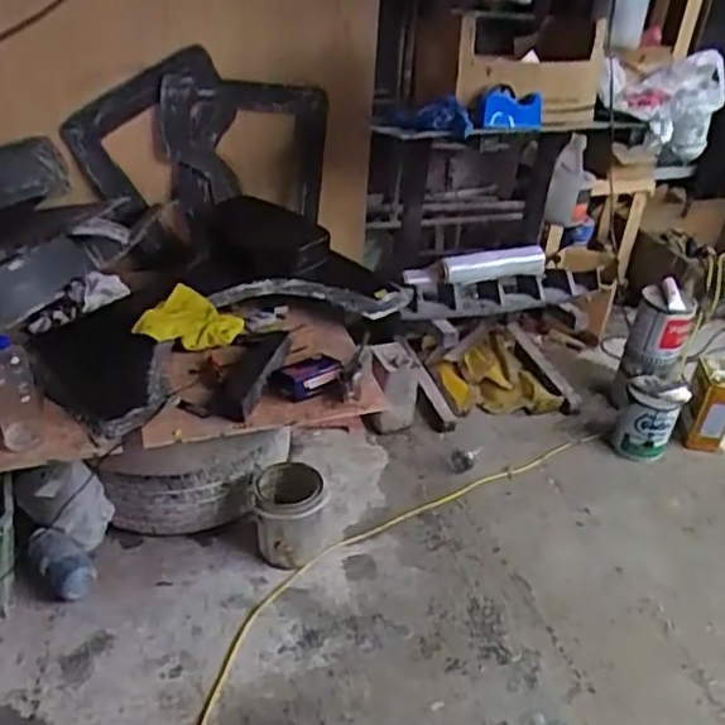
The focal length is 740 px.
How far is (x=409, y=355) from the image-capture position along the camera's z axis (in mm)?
2223

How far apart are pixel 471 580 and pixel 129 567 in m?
0.843

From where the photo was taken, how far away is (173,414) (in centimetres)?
164.1

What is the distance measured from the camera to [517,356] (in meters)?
2.654

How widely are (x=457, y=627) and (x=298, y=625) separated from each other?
0.369 meters

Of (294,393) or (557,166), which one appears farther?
(557,166)

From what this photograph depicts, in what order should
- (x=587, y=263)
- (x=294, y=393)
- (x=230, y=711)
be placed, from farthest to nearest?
(x=587, y=263), (x=294, y=393), (x=230, y=711)

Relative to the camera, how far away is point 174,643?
65.06 inches

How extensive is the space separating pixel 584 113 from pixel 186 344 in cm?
116.3

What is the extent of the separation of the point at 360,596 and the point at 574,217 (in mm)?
1428

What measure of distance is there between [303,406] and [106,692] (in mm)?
729

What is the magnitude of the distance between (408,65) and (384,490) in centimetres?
113.8

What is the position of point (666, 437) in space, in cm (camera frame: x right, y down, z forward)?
(90.9, 22.5, 222.9)

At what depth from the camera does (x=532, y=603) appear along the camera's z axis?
5.936ft

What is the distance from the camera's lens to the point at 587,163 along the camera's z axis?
2.287m

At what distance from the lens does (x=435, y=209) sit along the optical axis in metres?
2.747

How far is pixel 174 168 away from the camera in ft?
7.128

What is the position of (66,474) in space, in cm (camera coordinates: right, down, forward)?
(-70.3, 26.5, 176.6)

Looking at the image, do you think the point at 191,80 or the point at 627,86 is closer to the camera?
the point at 627,86

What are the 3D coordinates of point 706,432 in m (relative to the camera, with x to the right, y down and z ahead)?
(1.060, 0.216, 2.293)

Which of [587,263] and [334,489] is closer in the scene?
[334,489]

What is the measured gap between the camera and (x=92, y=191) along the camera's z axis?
250.5 centimetres

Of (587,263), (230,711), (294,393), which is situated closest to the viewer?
(230,711)
